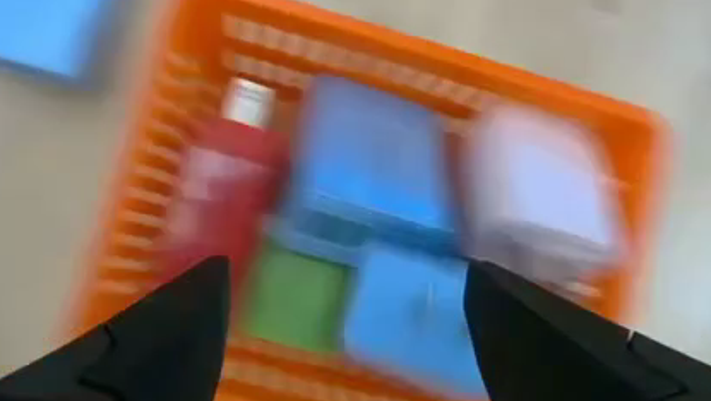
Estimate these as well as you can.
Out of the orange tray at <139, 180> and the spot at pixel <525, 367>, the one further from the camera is the orange tray at <139, 180>.
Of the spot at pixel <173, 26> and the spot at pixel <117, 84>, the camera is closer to the spot at pixel <173, 26>.
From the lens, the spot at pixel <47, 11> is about 17 centimetres away.
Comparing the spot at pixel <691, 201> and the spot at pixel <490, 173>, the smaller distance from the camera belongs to the spot at pixel <490, 173>.
